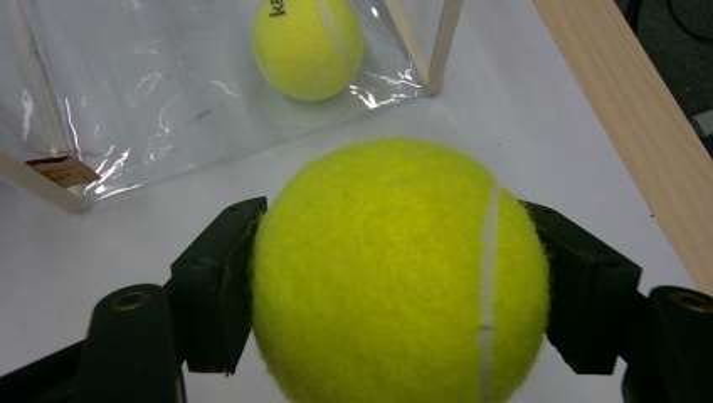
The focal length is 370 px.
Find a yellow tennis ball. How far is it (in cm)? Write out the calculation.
Location: (308, 46)
Opposite edges: (253, 51), (364, 51)
Size in the image = 364 - 253 = 111 px
Real size ~ 6.4 cm
Depth = focal length * real size / size in the image = 370 * 6.4 / 111 = 21.3 cm
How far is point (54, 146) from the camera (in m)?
0.227
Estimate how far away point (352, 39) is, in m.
0.208
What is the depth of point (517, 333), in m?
0.062
